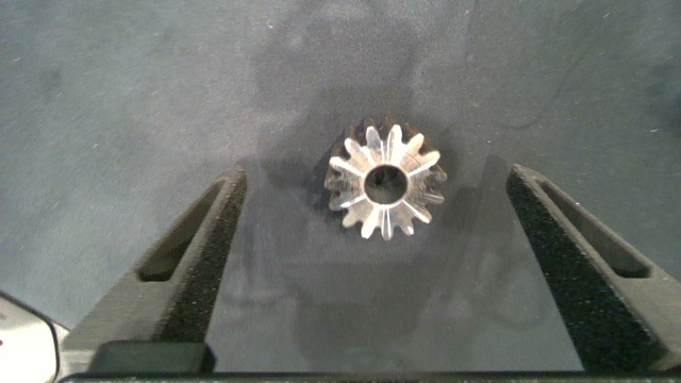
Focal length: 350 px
The surface at <327, 92> and the loose gear at <384, 182> are 4.2 cm apart.
The distance of the surface at <516, 142> from the surface at <89, 277> is about 20.5 cm.
As far as I can tell, the surface at <435, 356> is 17.9 cm from the camera.
